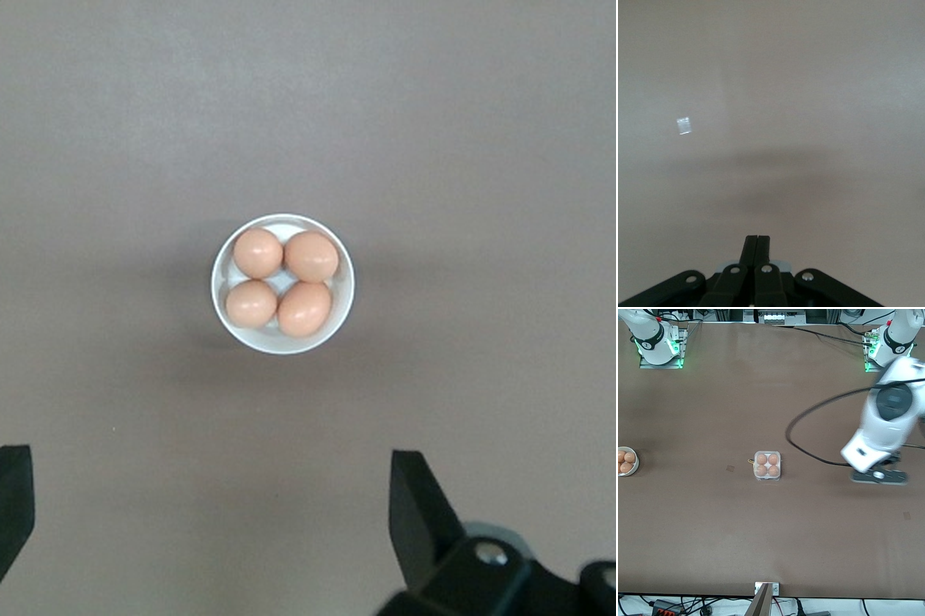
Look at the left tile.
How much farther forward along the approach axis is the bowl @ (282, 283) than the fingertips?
0.373 m
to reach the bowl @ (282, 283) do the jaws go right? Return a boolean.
true
